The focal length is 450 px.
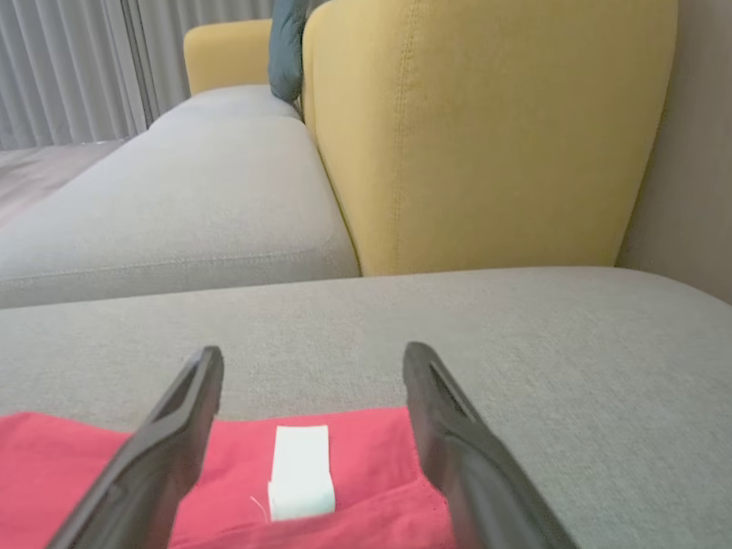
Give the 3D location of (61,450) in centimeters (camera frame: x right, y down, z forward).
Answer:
(-14.4, 8.3, 18.8)

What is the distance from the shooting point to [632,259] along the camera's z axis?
1.934ft

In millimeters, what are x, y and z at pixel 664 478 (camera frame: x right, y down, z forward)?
(143, 98, 222)

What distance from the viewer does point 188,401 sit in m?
0.083

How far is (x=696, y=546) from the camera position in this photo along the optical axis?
191 mm

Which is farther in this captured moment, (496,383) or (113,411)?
(496,383)

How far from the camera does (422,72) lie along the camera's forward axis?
18.37 inches

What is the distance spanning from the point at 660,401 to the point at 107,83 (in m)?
3.894

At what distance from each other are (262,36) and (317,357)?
8.611 feet

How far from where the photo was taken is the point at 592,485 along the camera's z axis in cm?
21.5

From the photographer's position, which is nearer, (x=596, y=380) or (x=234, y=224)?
(x=596, y=380)

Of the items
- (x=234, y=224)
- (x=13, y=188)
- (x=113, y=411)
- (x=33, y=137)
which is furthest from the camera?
(x=33, y=137)

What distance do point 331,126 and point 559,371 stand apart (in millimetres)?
742

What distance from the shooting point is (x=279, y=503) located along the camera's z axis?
169 millimetres

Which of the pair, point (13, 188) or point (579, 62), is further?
point (13, 188)

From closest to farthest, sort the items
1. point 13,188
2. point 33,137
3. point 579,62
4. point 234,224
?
point 579,62
point 234,224
point 13,188
point 33,137

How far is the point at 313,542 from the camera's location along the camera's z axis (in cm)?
15.6

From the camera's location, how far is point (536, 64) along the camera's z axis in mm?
469

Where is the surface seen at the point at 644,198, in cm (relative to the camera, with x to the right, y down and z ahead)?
(31.9, -8.6, 57.1)

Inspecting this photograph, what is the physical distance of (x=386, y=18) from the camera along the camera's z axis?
488mm

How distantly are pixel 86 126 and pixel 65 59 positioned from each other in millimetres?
455

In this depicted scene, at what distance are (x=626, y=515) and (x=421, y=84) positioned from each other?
15.80 inches

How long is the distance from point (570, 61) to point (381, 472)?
444 mm
